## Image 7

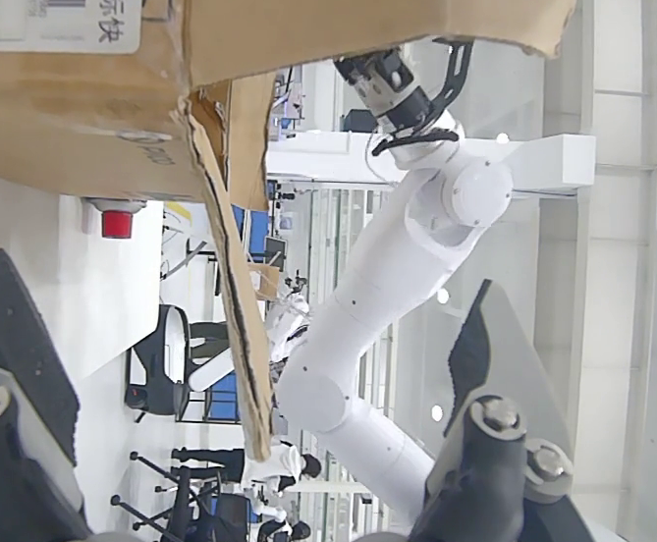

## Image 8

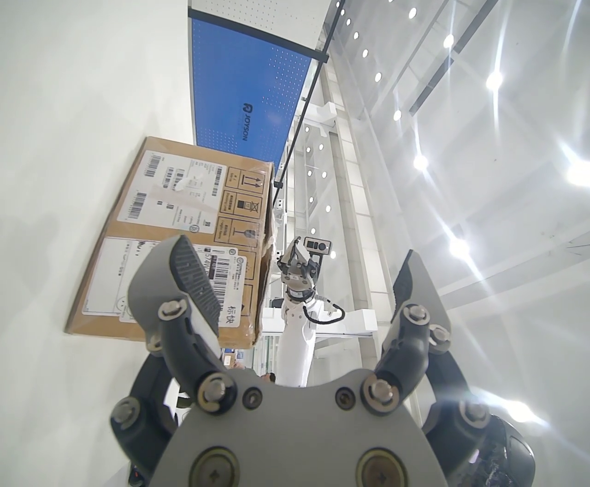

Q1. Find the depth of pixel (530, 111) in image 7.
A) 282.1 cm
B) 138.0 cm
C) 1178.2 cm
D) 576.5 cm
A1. D) 576.5 cm

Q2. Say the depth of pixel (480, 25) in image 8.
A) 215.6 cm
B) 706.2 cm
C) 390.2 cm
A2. C) 390.2 cm

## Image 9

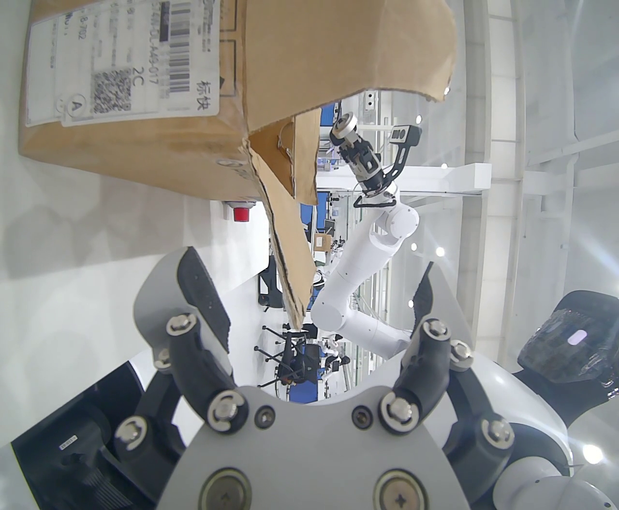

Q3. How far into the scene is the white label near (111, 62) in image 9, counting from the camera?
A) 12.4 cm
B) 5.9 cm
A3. A) 12.4 cm

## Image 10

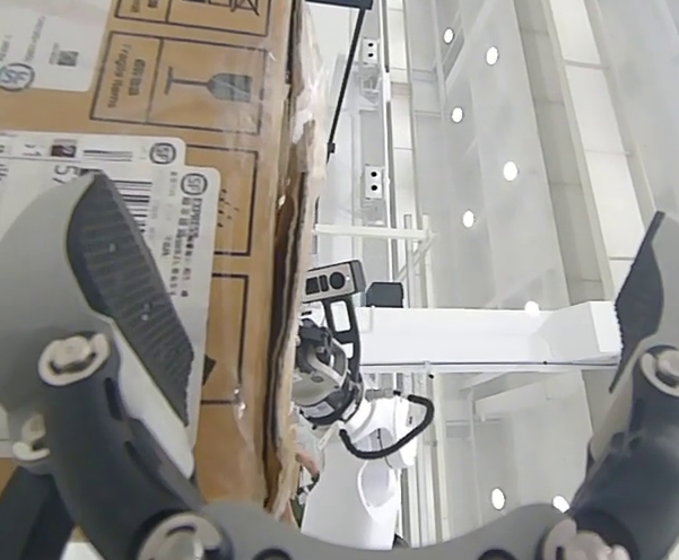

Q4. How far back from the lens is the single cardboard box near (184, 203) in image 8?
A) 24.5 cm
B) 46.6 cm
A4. A) 24.5 cm

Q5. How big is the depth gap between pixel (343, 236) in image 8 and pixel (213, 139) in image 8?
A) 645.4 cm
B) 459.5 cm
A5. B) 459.5 cm

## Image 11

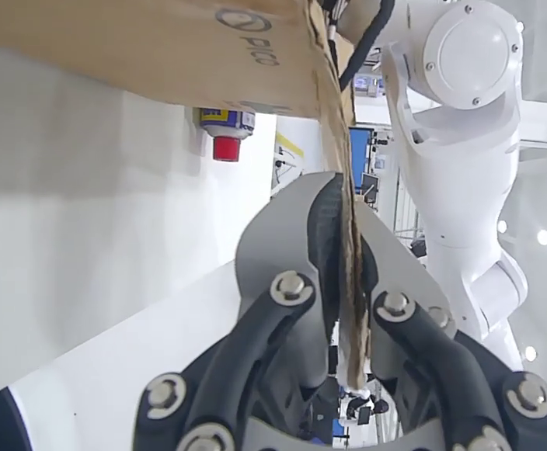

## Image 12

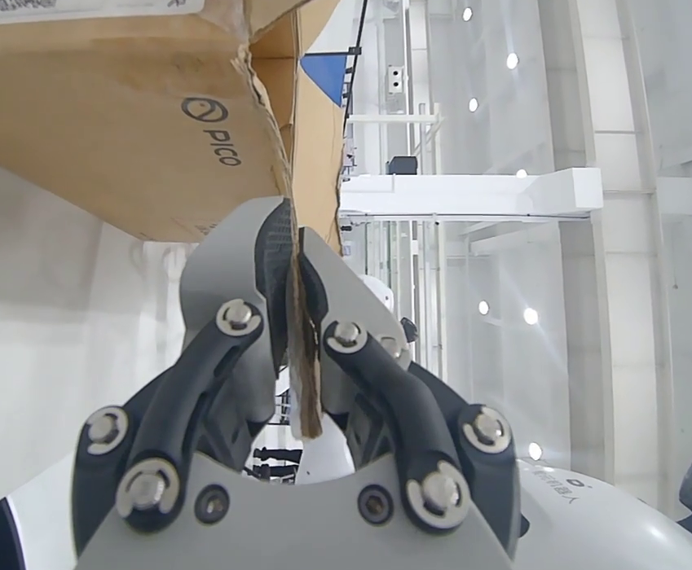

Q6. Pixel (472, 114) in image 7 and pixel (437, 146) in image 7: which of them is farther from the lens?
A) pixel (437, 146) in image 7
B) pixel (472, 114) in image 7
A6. B) pixel (472, 114) in image 7

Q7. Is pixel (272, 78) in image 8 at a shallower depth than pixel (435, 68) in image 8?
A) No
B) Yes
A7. B) Yes

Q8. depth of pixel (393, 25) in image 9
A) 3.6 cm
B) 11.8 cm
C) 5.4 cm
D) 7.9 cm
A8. D) 7.9 cm

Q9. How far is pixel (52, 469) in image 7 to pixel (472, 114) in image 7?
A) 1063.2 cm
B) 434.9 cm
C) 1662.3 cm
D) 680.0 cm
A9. D) 680.0 cm

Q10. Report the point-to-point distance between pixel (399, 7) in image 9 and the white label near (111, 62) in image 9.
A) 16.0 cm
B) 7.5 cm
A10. A) 16.0 cm

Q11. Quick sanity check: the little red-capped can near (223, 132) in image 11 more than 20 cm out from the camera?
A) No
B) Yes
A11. B) Yes

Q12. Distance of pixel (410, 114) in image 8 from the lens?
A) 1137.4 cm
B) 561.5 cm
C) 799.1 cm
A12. B) 561.5 cm

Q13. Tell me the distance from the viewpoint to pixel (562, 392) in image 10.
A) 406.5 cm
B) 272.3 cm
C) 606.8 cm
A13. C) 606.8 cm

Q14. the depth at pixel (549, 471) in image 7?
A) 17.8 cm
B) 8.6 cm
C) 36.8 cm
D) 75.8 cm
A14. B) 8.6 cm

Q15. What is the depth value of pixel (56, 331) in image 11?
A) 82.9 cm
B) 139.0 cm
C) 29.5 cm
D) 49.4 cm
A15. C) 29.5 cm

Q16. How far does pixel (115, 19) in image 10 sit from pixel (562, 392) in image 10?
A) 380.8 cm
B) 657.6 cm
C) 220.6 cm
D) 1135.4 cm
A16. B) 657.6 cm

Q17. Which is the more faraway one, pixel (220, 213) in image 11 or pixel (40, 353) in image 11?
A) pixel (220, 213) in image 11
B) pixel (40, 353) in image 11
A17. A) pixel (220, 213) in image 11

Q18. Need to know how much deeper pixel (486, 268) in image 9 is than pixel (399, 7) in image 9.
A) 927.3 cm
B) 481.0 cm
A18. B) 481.0 cm

